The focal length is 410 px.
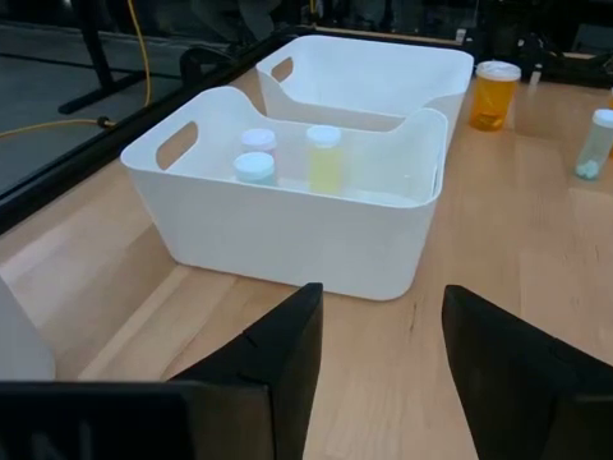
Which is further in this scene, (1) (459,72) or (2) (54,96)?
(2) (54,96)

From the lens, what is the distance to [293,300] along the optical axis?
0.094 metres

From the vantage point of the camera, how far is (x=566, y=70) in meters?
0.564

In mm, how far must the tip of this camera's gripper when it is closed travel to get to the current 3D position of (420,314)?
159

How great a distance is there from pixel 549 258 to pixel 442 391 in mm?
147

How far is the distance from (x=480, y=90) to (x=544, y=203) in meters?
0.162

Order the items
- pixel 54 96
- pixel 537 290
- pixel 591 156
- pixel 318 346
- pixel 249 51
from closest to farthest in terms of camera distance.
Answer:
pixel 318 346 → pixel 537 290 → pixel 591 156 → pixel 249 51 → pixel 54 96

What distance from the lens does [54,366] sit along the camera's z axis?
237 millimetres

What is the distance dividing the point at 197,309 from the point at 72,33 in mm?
4258

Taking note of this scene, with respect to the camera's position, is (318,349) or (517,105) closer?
(318,349)

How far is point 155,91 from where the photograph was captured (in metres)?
2.601

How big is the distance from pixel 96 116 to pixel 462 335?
8.603ft

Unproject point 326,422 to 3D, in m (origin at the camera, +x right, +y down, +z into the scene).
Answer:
(0.010, 0.096, 0.205)

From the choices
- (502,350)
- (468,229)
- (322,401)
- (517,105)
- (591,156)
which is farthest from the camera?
(517,105)

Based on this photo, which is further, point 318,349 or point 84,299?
point 84,299

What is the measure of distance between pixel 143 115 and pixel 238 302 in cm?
27.6

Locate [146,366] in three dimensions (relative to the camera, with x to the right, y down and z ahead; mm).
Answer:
(-88, 75, 237)

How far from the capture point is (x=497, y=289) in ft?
0.880

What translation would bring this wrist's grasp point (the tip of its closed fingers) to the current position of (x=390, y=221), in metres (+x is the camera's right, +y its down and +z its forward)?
(0.024, -0.024, 0.109)

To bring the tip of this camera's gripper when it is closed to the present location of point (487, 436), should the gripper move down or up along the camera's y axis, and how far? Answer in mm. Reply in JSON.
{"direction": "down", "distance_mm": 20}

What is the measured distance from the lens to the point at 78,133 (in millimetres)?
2202

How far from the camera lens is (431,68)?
44.3 cm

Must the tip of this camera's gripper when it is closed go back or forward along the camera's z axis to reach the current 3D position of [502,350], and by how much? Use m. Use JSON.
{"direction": "back", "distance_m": 0.040}

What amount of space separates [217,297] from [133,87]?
2771 mm

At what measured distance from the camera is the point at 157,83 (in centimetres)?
268.7

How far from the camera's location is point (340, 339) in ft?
0.801

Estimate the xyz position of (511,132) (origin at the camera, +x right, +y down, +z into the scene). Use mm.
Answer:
(235, -112, 452)
